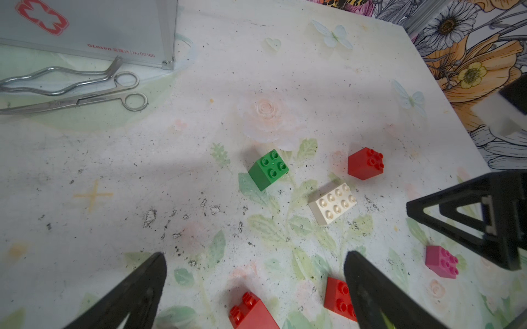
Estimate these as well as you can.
the small pink brick at pixel [442, 262] along-axis offset from fingertips (inches):
4.6
the dark green brick at pixel [269, 168] depth along approach from fingertips (inches):
5.2
left or right from the jaws to the small pink brick at pixel [442, 262]:
right
L/R of the dark green brick at pixel [269, 168] w.r.t. gripper:
right
